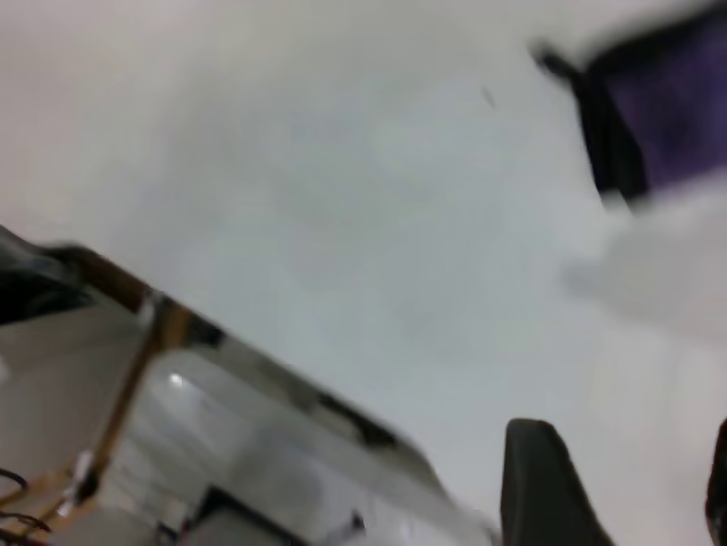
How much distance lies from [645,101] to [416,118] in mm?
141

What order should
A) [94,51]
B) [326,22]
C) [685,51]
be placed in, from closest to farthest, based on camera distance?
[685,51] < [326,22] < [94,51]

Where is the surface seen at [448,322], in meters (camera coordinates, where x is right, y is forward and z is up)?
(0.063, 0.478, -0.030)

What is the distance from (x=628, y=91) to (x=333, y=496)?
0.55m

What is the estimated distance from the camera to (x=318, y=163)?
0.49 metres

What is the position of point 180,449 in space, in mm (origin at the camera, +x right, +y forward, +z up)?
(-213, 837, -206)

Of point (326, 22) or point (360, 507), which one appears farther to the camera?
point (360, 507)

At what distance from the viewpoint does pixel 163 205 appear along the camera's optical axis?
1.764 ft

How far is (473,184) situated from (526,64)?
81 mm

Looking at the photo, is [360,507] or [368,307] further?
[360,507]

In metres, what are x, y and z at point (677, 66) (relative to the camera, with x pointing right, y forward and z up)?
(0.180, 0.392, 0.120)

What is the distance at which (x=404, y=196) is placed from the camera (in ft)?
1.56

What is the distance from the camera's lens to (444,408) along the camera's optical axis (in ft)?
1.60

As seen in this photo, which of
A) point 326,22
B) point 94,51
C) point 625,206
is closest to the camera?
point 625,206

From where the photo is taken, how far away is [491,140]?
0.45 meters

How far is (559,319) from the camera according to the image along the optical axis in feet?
1.49

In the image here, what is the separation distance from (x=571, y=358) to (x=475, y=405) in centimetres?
7.3

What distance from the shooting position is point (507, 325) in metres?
0.47

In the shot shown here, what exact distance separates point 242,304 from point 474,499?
0.726 ft

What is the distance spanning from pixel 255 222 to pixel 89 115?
0.535 ft

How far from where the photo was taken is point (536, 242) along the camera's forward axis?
45.0 cm

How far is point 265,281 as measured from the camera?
0.52 m

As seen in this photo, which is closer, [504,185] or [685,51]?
[685,51]
